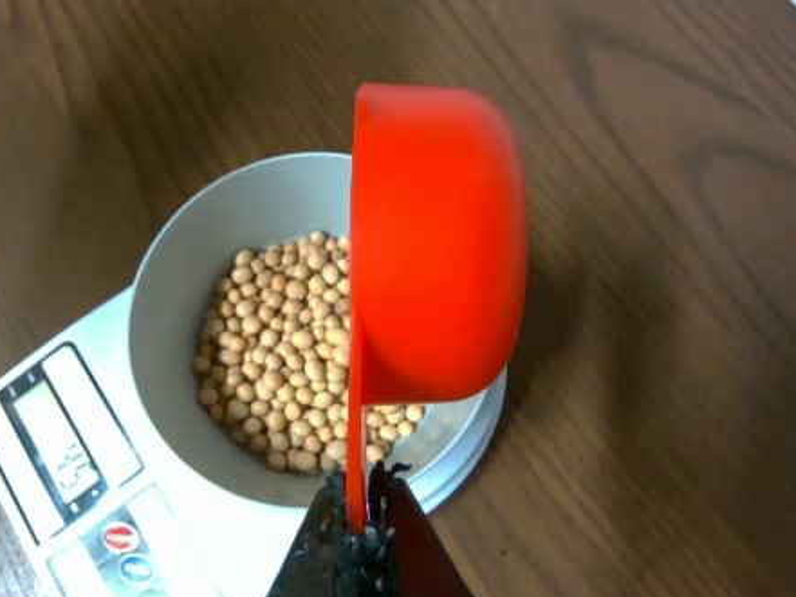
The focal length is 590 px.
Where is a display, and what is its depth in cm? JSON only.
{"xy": [65, 459], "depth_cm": 24.4}
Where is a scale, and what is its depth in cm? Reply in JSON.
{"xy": [154, 549], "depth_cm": 23.0}
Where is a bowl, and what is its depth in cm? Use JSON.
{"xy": [277, 201], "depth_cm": 21.6}
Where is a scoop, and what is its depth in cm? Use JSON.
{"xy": [437, 183], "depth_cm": 9.4}
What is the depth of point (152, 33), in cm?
32.7
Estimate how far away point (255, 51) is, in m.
0.320
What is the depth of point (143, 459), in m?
0.239
